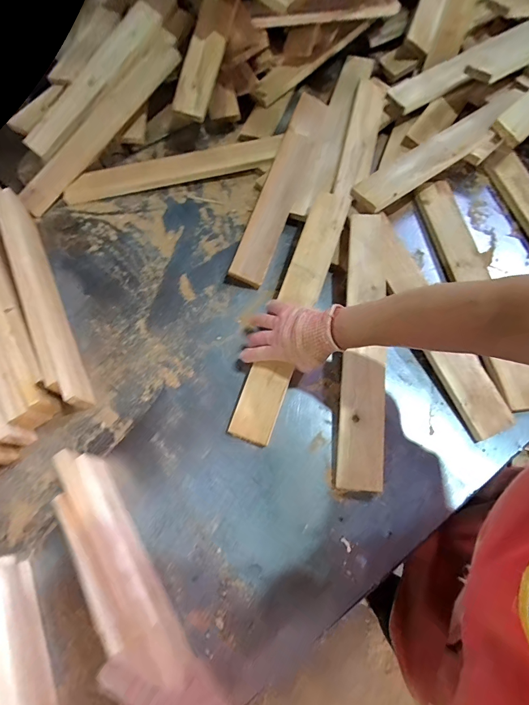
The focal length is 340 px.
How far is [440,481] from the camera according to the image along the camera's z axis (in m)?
0.54

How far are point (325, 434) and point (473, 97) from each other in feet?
3.28

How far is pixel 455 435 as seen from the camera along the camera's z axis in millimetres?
568

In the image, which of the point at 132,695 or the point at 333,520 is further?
the point at 333,520

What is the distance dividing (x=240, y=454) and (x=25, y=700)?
15.33 inches

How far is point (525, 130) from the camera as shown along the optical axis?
77.2cm

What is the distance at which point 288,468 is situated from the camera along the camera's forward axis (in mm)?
562

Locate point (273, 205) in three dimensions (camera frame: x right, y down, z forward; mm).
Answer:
(19, -318, 731)

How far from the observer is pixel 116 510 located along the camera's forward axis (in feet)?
1.63

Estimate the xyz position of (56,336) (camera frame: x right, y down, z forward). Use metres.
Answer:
(-0.372, -0.029, 0.606)

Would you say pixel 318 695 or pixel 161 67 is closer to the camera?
pixel 161 67

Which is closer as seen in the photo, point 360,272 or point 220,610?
point 220,610

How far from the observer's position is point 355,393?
0.56m

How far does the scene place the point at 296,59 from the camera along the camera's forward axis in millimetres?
936

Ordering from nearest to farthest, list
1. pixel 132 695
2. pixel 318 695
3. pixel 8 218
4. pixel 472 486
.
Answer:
pixel 132 695 → pixel 472 486 → pixel 8 218 → pixel 318 695

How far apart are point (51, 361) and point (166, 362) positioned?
186mm

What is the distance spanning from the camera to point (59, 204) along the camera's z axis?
0.79 m

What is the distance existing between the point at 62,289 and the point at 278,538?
63.4cm

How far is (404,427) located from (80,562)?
1.696 ft

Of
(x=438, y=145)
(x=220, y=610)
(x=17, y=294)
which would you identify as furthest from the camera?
(x=438, y=145)

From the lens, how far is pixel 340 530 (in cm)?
52.1

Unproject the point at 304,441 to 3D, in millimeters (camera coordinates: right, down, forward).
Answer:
(68, 150, 574)

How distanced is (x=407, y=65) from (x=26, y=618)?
1.48 metres
